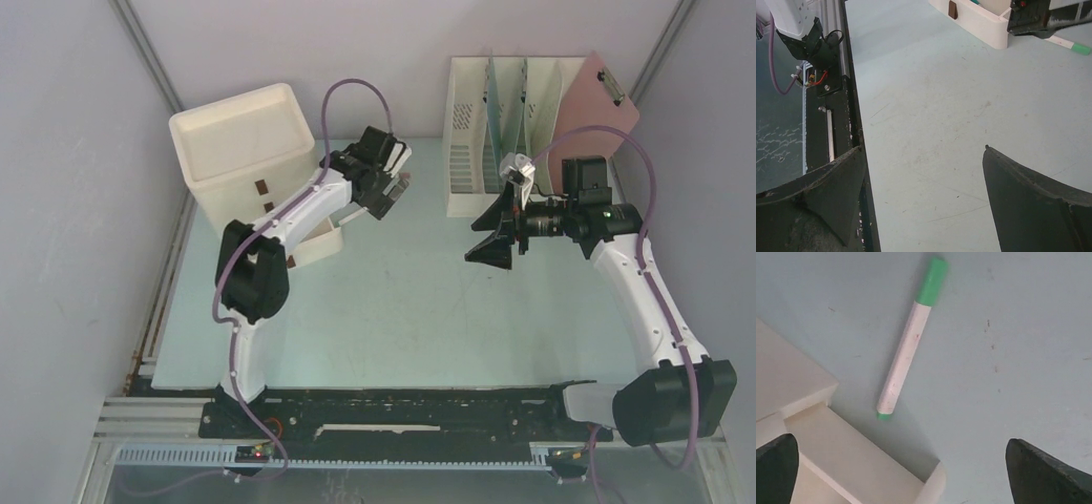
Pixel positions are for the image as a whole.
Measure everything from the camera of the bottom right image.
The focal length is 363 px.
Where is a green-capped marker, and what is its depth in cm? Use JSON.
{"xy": [909, 342], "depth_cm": 25.4}
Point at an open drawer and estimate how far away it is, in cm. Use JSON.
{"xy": [857, 468], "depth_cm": 24.8}
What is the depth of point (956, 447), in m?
0.274
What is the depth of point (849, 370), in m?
0.287
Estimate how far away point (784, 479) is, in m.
0.134
